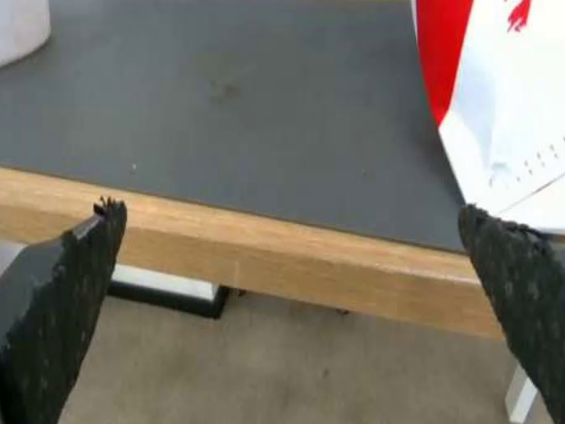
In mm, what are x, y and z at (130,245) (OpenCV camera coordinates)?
(-83, 14, 214)

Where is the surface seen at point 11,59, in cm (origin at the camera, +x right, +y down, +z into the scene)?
(-26.2, -11.1, 37.2)

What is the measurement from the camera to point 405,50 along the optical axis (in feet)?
1.330

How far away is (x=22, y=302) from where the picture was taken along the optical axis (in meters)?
0.078

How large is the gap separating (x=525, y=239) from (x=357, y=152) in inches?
6.48

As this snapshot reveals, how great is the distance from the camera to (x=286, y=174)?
24.5 centimetres

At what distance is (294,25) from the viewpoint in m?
0.472

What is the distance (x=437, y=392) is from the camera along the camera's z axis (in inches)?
42.90

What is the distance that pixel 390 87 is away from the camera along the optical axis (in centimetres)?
34.3

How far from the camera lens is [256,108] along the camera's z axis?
317mm

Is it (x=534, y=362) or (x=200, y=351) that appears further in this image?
(x=200, y=351)

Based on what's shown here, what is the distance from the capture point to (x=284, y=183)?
0.237 meters

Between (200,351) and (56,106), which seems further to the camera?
(200,351)

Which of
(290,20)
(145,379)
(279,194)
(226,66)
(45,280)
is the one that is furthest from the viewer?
(145,379)

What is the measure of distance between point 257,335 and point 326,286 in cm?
104.8

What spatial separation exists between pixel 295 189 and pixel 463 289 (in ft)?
0.316

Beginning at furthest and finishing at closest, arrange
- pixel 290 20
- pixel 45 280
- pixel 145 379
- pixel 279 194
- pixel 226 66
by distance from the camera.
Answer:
pixel 145 379, pixel 290 20, pixel 226 66, pixel 279 194, pixel 45 280

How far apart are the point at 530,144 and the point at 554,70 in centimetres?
2.3

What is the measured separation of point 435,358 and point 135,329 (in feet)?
2.941

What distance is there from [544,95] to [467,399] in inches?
42.02

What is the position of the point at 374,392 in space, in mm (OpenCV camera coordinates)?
(245, 364, 1088)

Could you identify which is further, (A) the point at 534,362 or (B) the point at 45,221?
(B) the point at 45,221

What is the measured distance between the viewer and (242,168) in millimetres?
251
